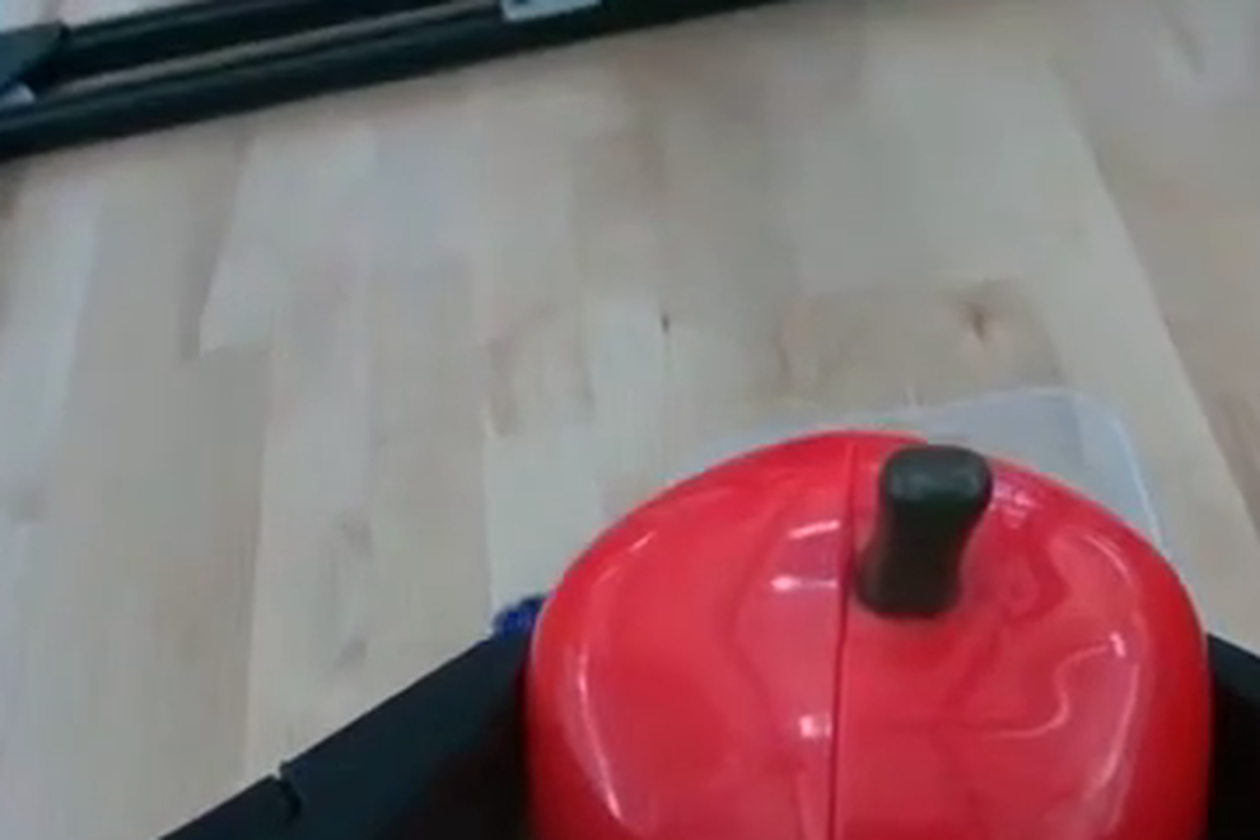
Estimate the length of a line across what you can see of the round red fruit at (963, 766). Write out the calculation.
Actual span ≈ 5.1 cm
Opposite edges: (530, 766), (1205, 766)
Span in the image = 1205 - 530 = 675 px
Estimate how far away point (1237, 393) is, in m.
0.422
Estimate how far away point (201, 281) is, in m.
0.504
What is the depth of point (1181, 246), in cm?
45.7
